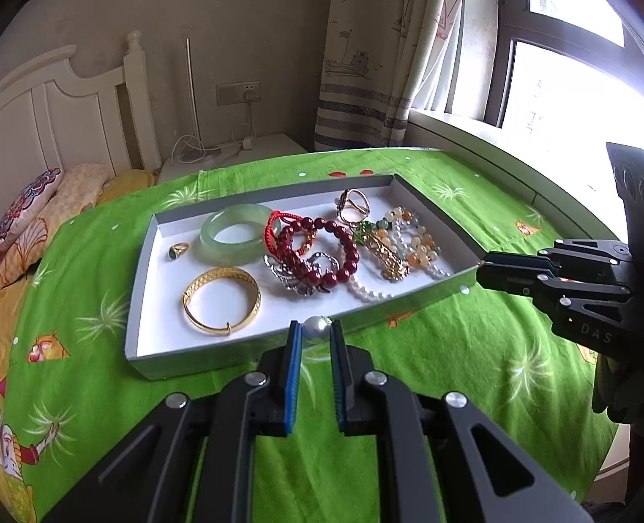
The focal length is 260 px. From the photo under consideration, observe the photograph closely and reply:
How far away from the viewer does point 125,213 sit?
0.280 meters

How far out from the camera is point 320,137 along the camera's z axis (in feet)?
2.626

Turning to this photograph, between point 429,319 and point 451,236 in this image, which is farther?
point 451,236

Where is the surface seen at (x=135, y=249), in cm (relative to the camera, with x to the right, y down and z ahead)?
(-20.1, -1.4, 22.9)

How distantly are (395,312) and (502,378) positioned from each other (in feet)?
0.340

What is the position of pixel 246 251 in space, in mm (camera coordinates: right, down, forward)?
(-63, -8, 210)

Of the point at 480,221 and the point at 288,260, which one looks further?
the point at 480,221

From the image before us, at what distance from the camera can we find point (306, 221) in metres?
0.244

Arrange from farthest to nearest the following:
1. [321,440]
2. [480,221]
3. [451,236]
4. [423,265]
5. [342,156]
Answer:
[342,156], [480,221], [451,236], [423,265], [321,440]

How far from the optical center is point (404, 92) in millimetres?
511

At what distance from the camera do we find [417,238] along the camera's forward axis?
0.807ft

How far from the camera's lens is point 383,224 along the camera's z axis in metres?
0.249

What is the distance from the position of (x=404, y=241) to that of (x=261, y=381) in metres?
0.214

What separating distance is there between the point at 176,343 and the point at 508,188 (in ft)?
1.874

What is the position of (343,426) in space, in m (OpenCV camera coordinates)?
(0.006, 0.048, 0.065)

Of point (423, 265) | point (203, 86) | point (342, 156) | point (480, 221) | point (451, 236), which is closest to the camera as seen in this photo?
point (423, 265)

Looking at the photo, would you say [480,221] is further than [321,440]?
Yes

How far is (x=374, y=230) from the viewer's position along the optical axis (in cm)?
25.9

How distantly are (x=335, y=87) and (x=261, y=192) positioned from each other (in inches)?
25.43

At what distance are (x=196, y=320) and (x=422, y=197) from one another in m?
0.255

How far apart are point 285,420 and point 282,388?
0.011 metres

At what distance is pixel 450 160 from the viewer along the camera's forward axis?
0.474 m

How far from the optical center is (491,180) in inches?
16.72
